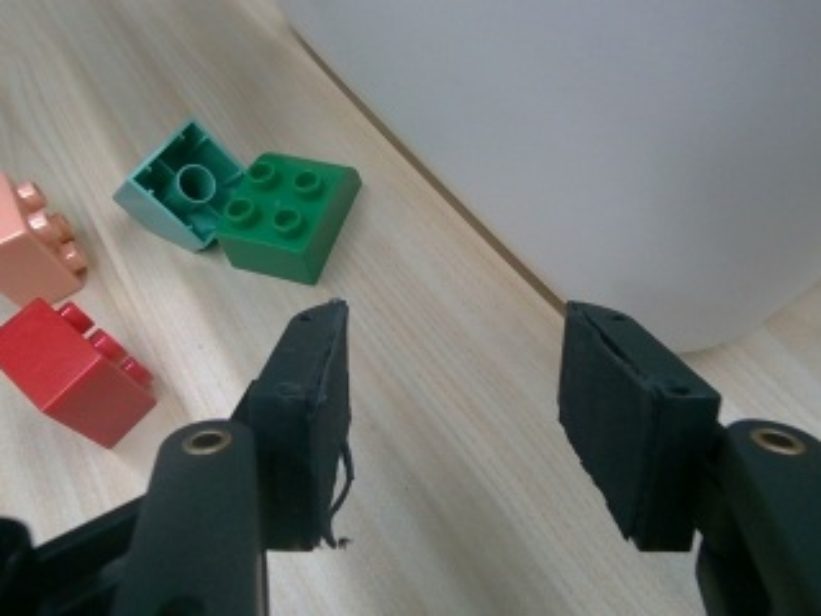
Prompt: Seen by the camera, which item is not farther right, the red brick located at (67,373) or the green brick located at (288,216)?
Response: the red brick

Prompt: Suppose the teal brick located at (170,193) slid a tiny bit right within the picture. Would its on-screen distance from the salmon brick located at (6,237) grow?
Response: yes

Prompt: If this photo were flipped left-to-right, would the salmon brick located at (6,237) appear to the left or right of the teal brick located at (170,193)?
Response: right

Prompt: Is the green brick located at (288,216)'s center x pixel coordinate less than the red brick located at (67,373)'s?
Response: no

